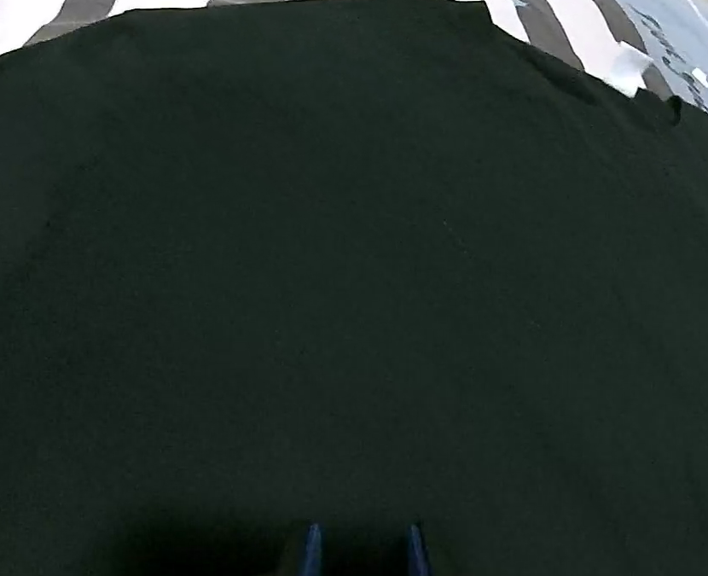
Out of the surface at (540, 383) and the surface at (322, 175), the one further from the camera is the surface at (322, 175).
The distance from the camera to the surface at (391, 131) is 0.211 m.
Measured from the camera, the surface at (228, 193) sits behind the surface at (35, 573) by 0.075 m.
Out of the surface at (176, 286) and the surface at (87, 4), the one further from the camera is the surface at (87, 4).
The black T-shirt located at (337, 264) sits 0.170 m from the camera.
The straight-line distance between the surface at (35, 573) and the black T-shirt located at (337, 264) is 0.129 m.
